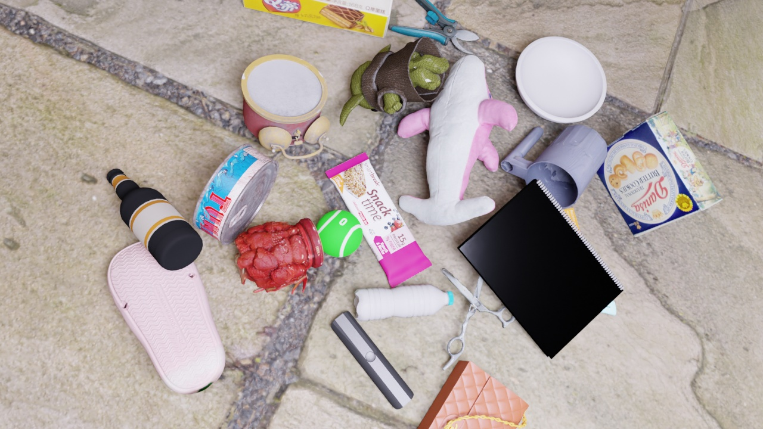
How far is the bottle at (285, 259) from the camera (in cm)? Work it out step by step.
Opposite edges: (236, 258), (323, 258)
Real size ≈ 11.6 cm
Apparent size = 323 - 236 = 87 px
Focal length ≈ 550 px
Distance from the camera = focal length * real size / apparent size = 550 * 11.6 / 87 = 73.3 cm
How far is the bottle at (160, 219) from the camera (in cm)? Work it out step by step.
Opposite edges: (109, 171), (191, 263)
Real size ≈ 16.2 cm
Apparent size = sqrt((191 - 109)^2 + (263 - 171)^2) = 123 px
Distance from the camera = focal length * real size / apparent size = 550 * 16.2 / 123 = 72.4 cm
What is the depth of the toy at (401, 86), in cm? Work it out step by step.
Opposite edges: (340, 124), (448, 61)
Real size ≈ 18.0 cm
Apparent size = sqrt((448 - 340)^2 + (124 - 61)^2) = 125 px
Distance from the camera = focal length * real size / apparent size = 550 * 18.0 / 125 = 79.2 cm
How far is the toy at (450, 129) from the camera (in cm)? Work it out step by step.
Opposite edges: (475, 55), (430, 224)
Real size ≈ 25.8 cm
Apparent size = sqrt((475 - 430)^2 + (224 - 55)^2) = 175 px
Distance from the camera = focal length * real size / apparent size = 550 * 25.8 / 175 = 81.1 cm
